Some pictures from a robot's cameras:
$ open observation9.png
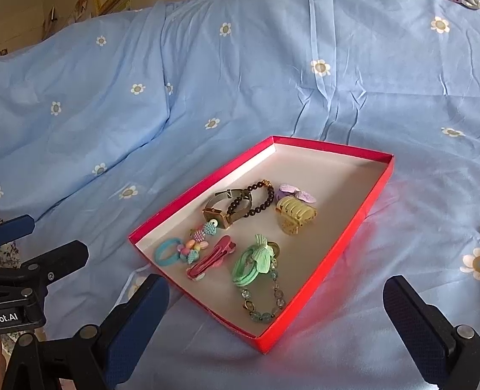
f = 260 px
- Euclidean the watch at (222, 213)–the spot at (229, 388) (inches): 7.4
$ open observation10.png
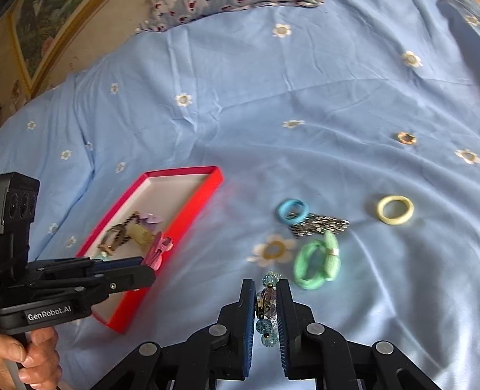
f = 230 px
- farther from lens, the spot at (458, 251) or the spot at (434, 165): spot at (434, 165)
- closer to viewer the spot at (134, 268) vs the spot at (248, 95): spot at (134, 268)
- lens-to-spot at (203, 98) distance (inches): 23.0
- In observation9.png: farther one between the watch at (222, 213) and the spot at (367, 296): watch at (222, 213)
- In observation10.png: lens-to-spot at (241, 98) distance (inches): 21.7
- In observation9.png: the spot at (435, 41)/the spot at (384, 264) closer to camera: spot at (384, 264)
